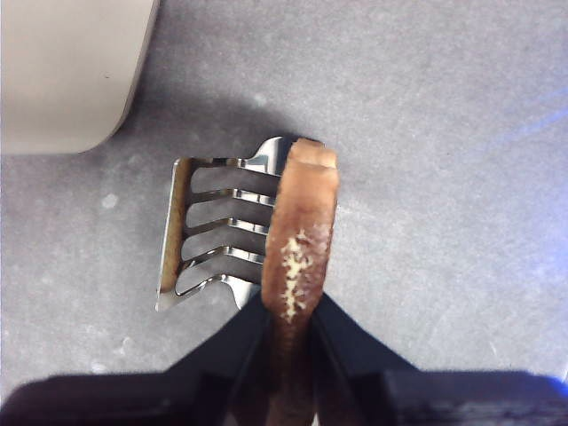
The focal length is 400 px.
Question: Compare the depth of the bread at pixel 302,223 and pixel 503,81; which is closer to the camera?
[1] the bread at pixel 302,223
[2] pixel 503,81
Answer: 1

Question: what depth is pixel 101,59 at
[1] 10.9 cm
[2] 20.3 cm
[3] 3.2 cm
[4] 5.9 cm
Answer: 2

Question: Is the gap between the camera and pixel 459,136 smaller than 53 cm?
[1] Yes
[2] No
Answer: 1

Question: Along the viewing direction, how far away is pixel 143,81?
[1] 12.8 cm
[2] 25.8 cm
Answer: 2

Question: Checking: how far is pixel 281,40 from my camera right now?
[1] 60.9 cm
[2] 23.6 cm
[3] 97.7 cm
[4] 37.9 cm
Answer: 2

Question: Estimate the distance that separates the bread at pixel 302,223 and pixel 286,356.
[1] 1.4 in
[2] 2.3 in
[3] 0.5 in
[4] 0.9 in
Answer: 1

